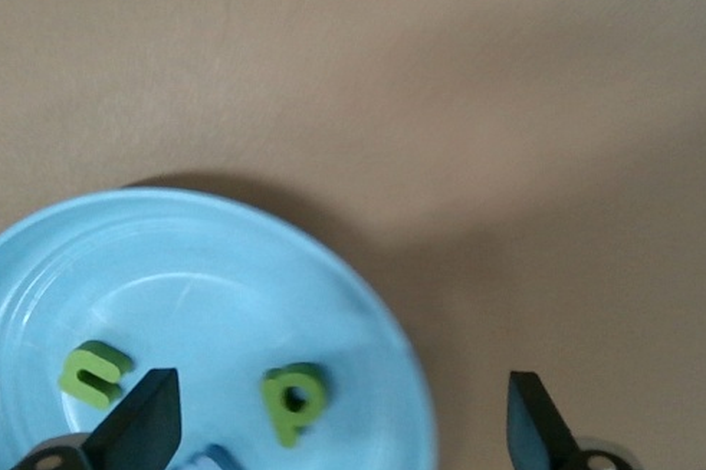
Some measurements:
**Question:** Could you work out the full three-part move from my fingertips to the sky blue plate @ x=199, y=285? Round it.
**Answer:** 6 cm to the left, 2 cm up and 6 cm forward

